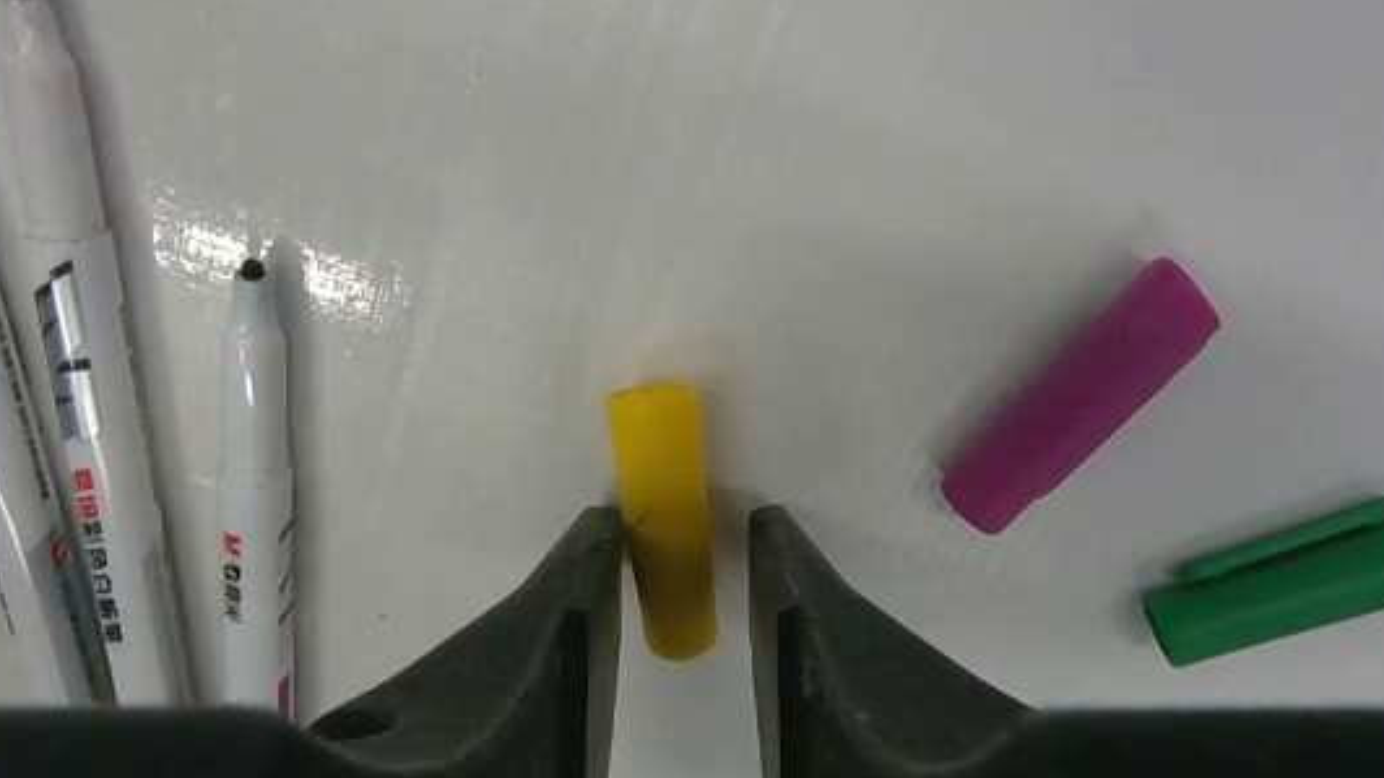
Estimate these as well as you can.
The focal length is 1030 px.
1. Which image direction, right or left, takes a centred tool toward the caps?
Right
2. If I put my fingers on the left side of the yellow cap at x=667, y=490, from the camera's view, are they between the yellow cap at x=667, y=490 and the caps?
No
